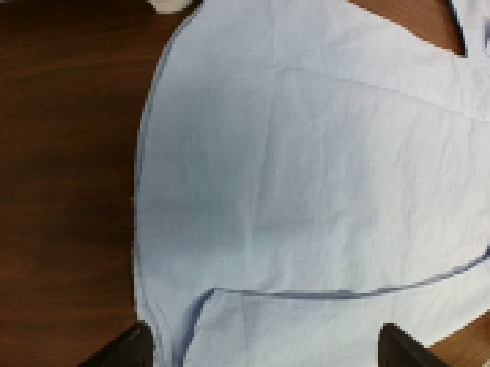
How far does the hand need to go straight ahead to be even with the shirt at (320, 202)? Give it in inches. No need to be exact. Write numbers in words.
Four inches.
